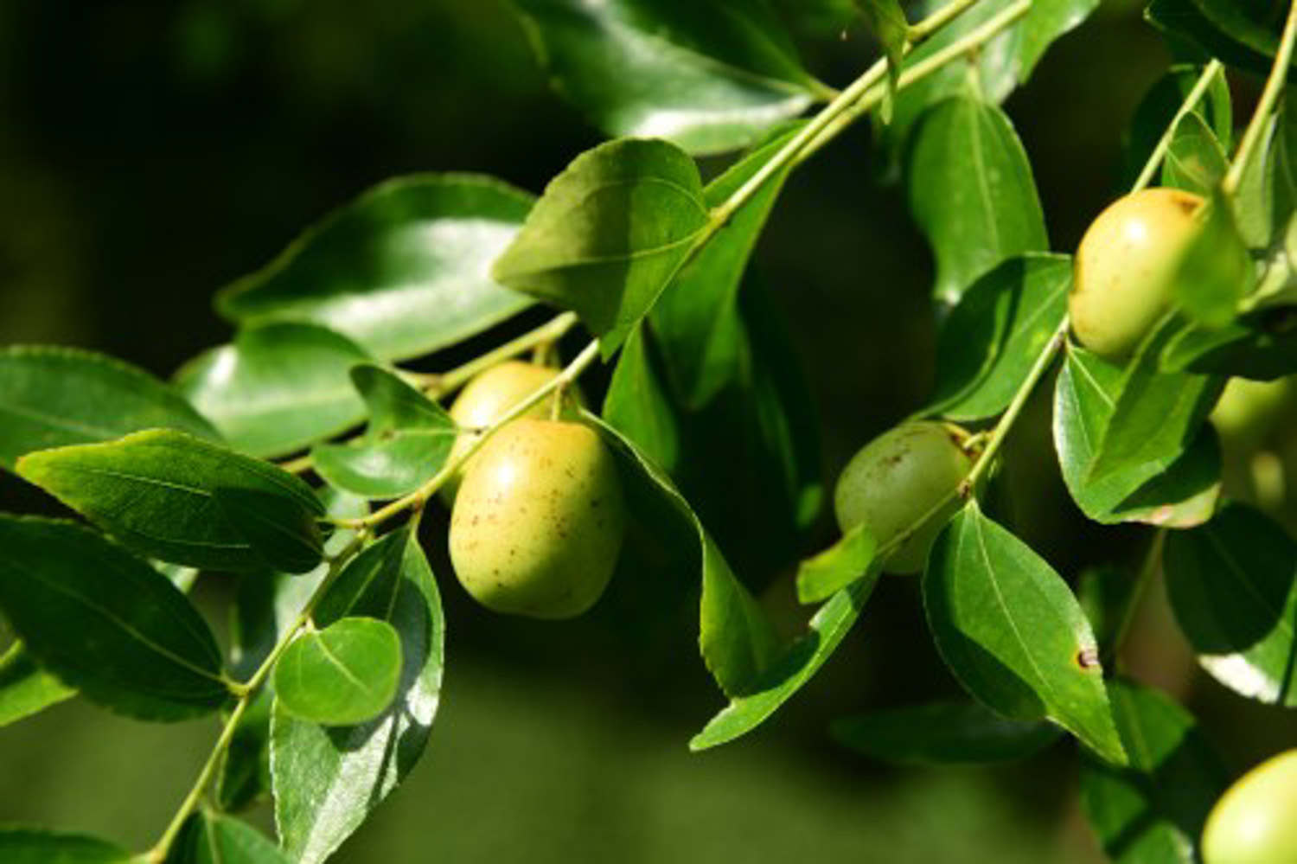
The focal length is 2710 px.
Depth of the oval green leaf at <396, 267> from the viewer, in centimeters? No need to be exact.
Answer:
50 cm
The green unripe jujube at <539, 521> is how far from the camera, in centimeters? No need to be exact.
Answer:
39 cm
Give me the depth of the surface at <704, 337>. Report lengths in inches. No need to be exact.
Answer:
18 in
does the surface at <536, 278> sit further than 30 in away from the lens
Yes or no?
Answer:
No
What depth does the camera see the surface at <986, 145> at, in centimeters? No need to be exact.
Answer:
45 cm
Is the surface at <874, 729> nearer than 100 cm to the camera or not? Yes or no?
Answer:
Yes
